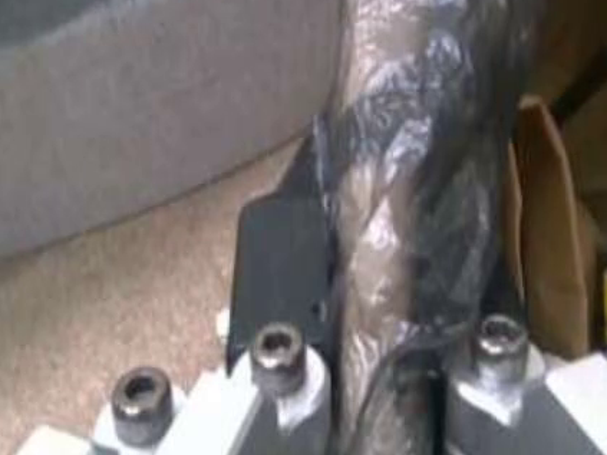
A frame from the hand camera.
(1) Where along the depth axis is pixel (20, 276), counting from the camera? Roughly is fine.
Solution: 22 inches.
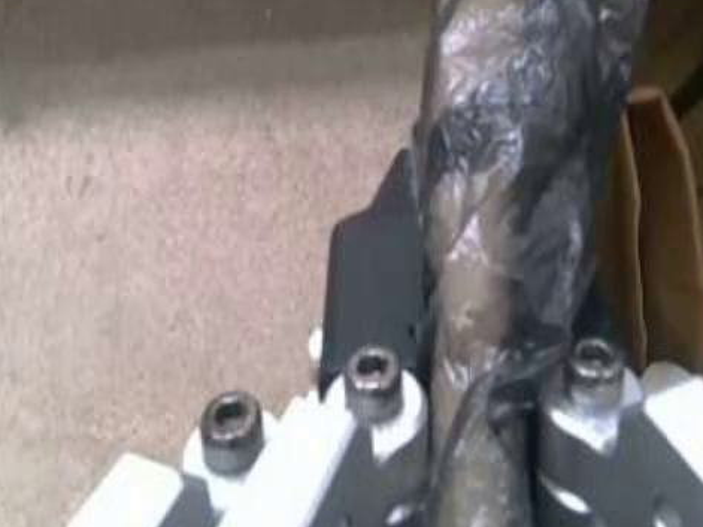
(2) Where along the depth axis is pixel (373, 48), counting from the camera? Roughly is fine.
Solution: 27 inches.
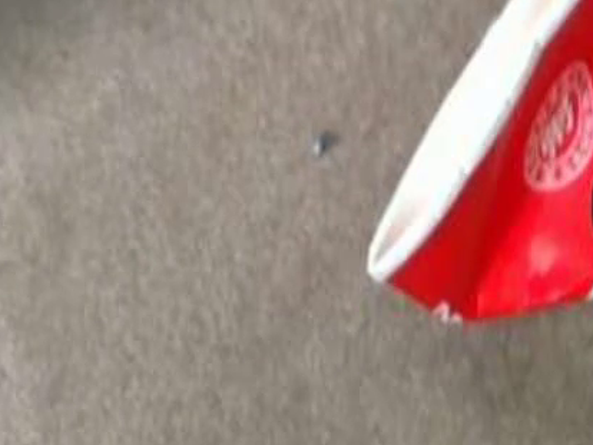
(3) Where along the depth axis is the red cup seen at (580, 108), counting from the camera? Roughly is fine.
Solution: 11 inches.
